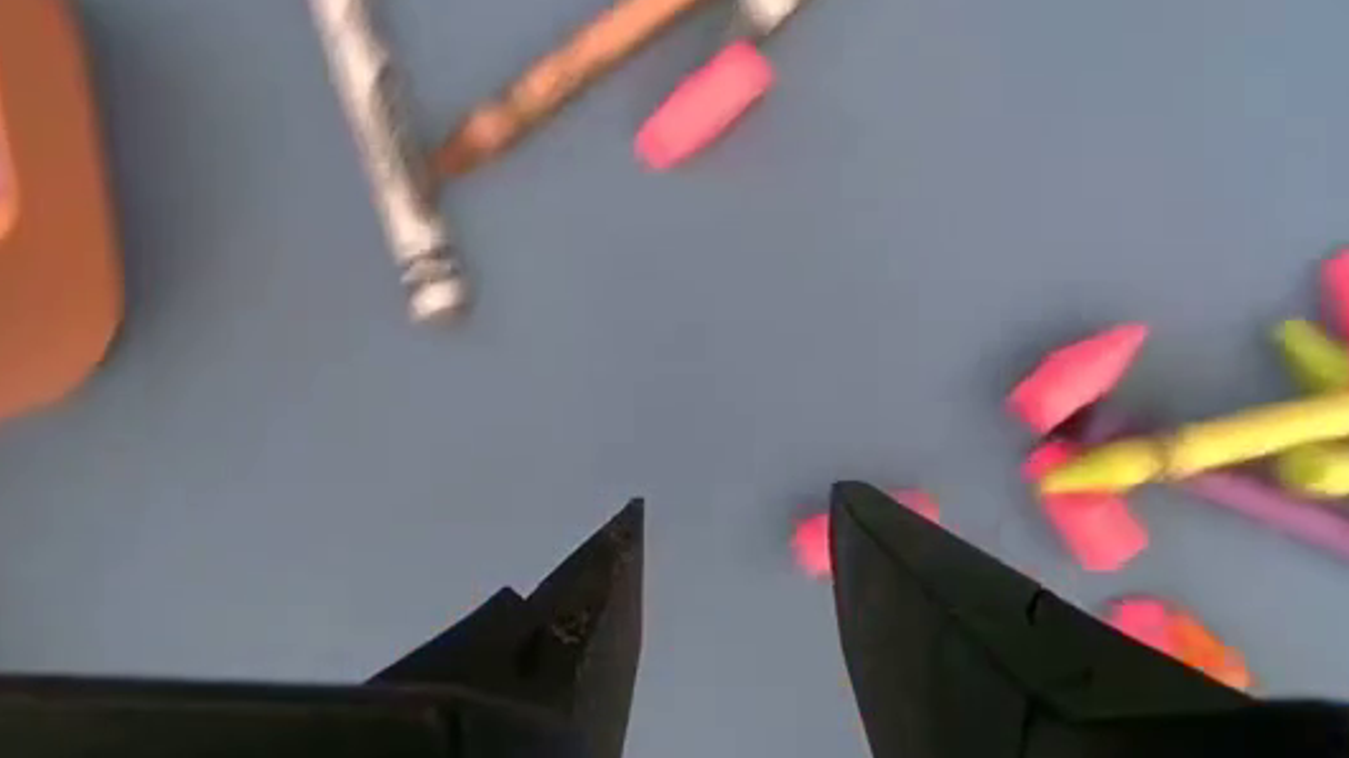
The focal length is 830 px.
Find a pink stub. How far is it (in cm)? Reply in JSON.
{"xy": [721, 90], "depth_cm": 15.0}
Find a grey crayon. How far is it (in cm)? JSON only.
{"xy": [426, 273], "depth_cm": 15.9}
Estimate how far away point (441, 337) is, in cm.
16.4
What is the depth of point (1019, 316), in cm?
16.1
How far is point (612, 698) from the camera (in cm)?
7.8
